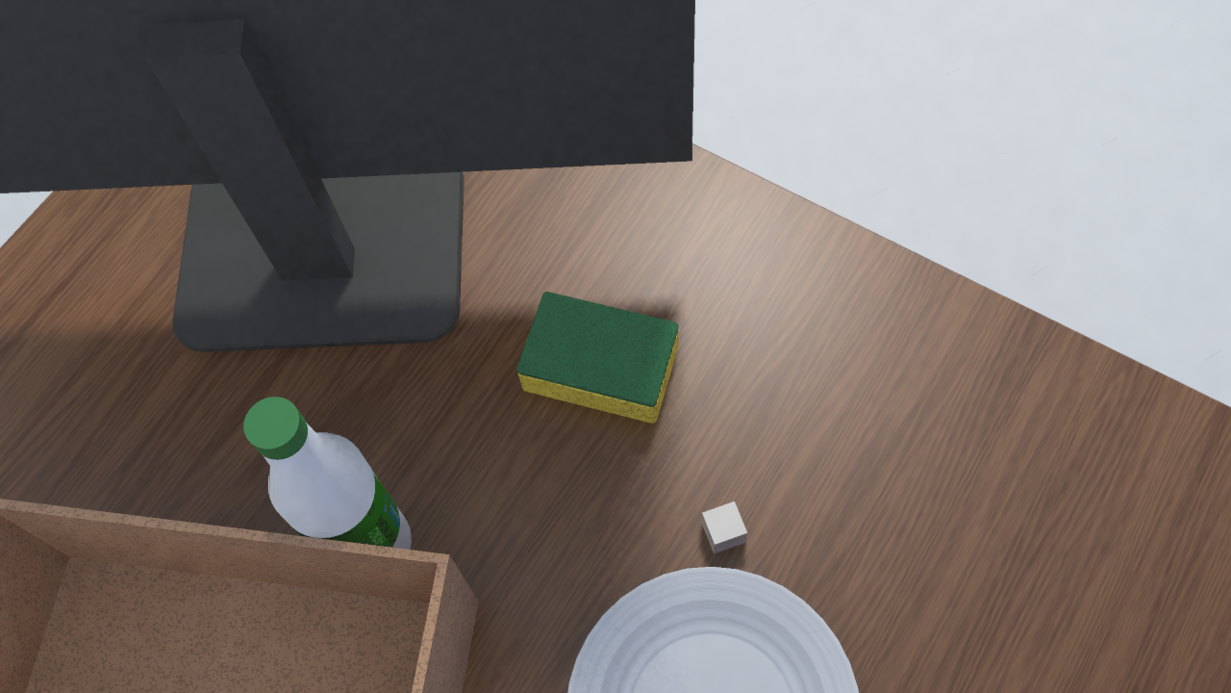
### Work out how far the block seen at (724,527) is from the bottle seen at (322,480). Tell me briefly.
They're about 11.0 in apart.

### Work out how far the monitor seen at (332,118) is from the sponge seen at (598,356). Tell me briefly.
They're about 9.6 in apart.

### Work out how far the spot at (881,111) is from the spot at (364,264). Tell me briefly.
They're about 41.1 in apart.

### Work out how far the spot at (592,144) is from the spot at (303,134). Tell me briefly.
They're about 7.6 in apart.

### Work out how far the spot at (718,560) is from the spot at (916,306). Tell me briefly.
They're about 9.7 in apart.

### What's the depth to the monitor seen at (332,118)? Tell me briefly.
Roughly 31.8 in.

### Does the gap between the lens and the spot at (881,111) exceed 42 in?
yes

